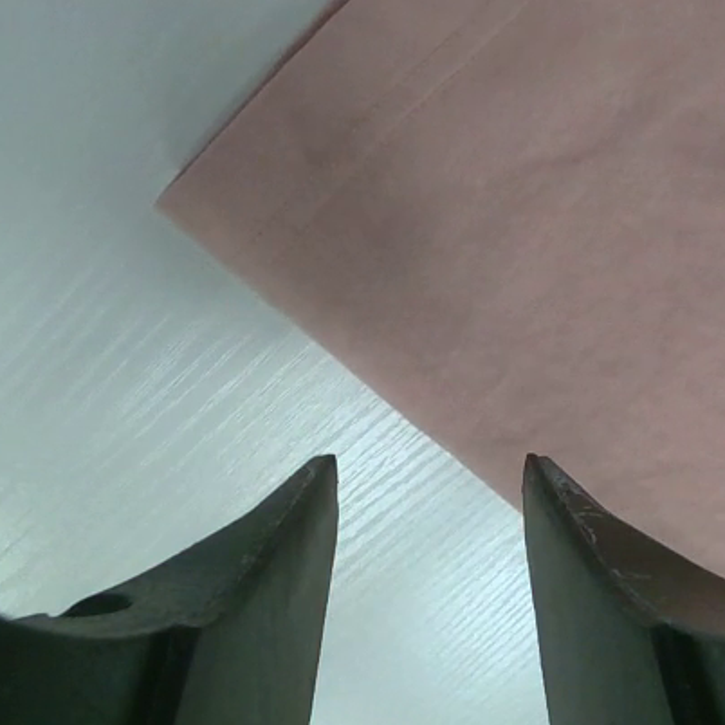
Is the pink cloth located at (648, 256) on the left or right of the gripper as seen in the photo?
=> Right
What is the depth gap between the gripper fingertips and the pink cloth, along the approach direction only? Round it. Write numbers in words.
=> Six centimetres
